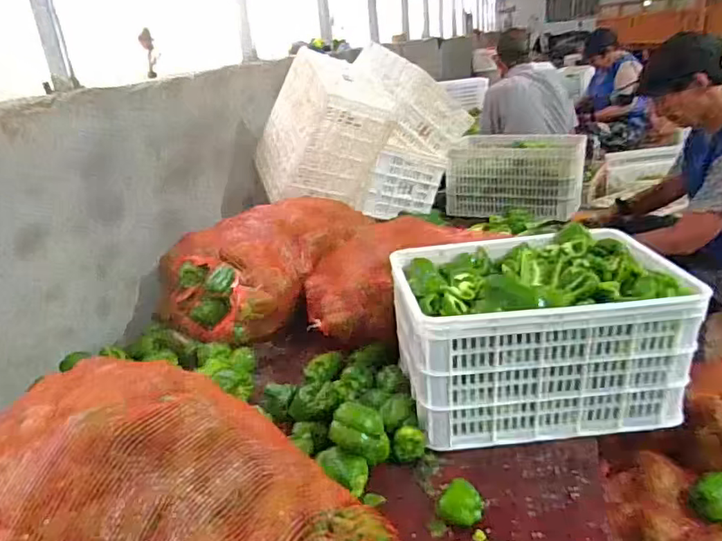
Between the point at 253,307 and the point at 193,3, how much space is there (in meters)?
1.20

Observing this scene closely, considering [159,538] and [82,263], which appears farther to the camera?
[82,263]

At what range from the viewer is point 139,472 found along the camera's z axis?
0.70 m

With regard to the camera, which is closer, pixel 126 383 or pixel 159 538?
pixel 159 538

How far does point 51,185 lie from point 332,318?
702 mm

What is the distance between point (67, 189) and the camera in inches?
49.26

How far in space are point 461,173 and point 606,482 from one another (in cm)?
125.2

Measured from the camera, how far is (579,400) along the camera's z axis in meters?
1.00

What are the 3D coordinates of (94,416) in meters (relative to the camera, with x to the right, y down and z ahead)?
(-0.358, 0.196, 0.725)

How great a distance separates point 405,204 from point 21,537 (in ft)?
5.10

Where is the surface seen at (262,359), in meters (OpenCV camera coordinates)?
(-0.231, 0.207, 1.263)

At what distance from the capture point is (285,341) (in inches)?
52.03

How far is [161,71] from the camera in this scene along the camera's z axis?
183.8 cm

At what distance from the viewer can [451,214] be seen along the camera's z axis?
2.05m

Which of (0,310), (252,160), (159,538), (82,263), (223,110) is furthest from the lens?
(252,160)

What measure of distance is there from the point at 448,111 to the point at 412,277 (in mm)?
1000

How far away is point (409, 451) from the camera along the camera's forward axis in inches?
38.37

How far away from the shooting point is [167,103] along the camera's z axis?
1517 millimetres

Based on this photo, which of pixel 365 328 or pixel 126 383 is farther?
pixel 365 328

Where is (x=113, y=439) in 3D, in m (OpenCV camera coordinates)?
(-0.327, 0.223, 0.712)

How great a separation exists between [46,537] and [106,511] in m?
0.07

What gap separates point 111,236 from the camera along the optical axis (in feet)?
4.56

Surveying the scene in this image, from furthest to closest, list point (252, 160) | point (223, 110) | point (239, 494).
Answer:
1. point (252, 160)
2. point (223, 110)
3. point (239, 494)
